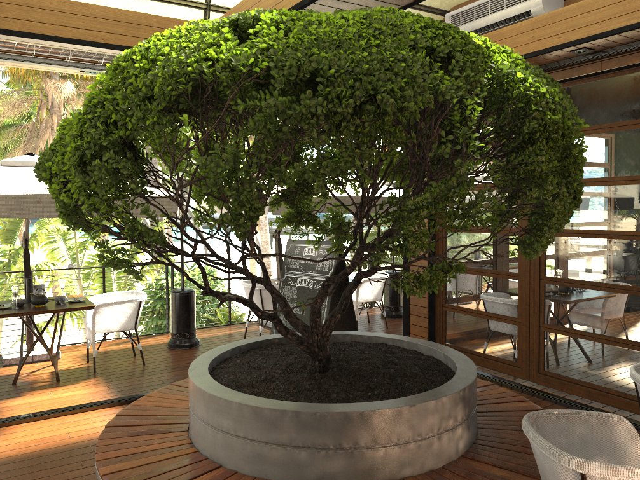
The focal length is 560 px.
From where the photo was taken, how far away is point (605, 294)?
482 centimetres

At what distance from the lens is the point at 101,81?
7.55 ft

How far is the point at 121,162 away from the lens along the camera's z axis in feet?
6.70

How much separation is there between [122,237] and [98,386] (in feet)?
12.3

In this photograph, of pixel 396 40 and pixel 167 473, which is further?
pixel 167 473

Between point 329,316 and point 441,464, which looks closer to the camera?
point 441,464

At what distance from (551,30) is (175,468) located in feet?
13.6

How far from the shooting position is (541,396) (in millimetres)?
5090

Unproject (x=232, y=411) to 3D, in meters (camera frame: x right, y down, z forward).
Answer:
(-0.40, 0.79, 2.62)

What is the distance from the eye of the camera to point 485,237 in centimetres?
591

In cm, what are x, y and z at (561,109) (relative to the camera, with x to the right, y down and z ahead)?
(94, -51, 219)

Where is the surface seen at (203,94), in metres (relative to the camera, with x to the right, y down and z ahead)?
(-0.44, -0.55, 2.11)

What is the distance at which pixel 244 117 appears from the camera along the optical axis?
236 cm

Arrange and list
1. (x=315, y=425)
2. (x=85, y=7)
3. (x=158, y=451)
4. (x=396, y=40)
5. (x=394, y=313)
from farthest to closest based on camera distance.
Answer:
(x=394, y=313), (x=85, y=7), (x=158, y=451), (x=315, y=425), (x=396, y=40)

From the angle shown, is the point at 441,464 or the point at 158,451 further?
the point at 158,451

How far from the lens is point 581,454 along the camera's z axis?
8.67 ft

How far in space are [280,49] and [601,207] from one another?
389 centimetres

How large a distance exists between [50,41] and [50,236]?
997 cm

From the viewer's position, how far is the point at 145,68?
6.93 feet

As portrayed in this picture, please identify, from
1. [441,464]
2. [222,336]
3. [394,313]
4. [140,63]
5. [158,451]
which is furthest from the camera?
[394,313]

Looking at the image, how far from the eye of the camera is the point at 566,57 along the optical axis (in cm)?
471

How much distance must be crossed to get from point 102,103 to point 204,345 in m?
5.38

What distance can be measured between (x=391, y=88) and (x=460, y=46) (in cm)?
53
